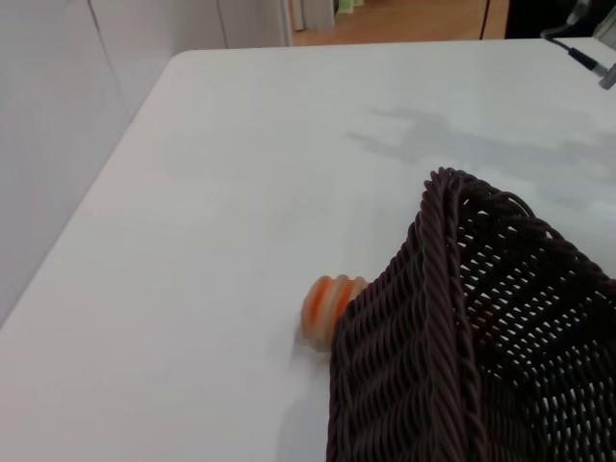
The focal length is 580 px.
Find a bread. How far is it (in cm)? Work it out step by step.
Location: (326, 306)
Endpoints: (307, 339), (346, 275)
Apparent size = √((346 − 307)² + (339 − 275)²) = 75 px
True size ≈ 6.5 cm
Depth = focal length × true size ÷ apparent size = 580 × 6.5 ÷ 75 = 50.3 cm
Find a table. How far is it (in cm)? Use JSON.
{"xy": [290, 144], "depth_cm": 71.4}
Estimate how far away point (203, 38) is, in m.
0.998
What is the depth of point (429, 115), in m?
0.725
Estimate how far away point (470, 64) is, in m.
0.797
